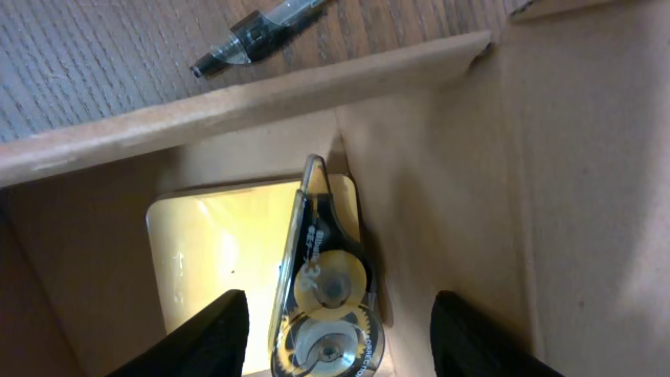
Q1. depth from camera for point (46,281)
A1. around 12.9 cm

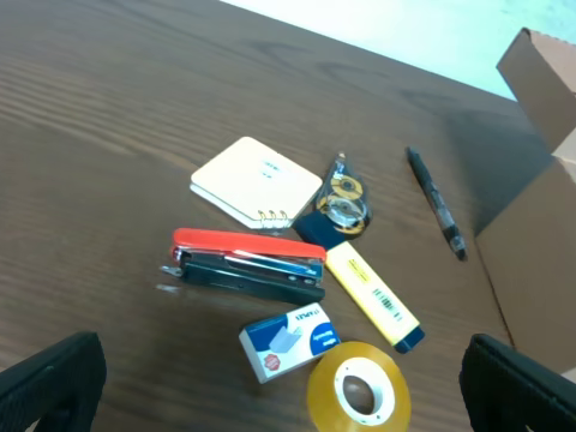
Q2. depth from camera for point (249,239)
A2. around 25.3 cm

